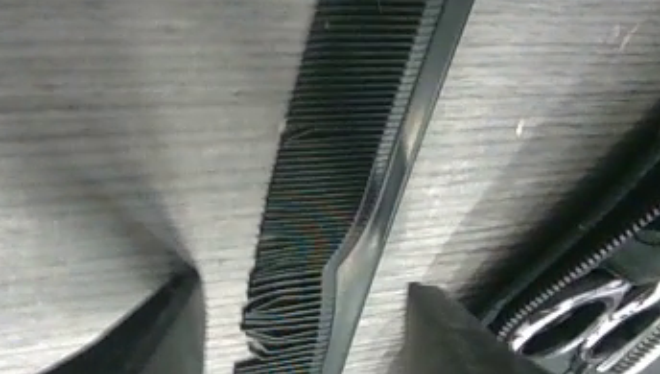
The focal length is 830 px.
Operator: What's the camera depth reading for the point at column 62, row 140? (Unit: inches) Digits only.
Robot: 4.4
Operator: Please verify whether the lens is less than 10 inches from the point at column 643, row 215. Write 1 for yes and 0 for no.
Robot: 1
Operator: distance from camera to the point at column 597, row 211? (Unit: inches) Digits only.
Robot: 6.7
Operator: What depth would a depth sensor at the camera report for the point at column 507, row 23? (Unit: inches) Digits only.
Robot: 4.9
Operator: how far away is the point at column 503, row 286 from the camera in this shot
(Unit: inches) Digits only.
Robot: 7.4
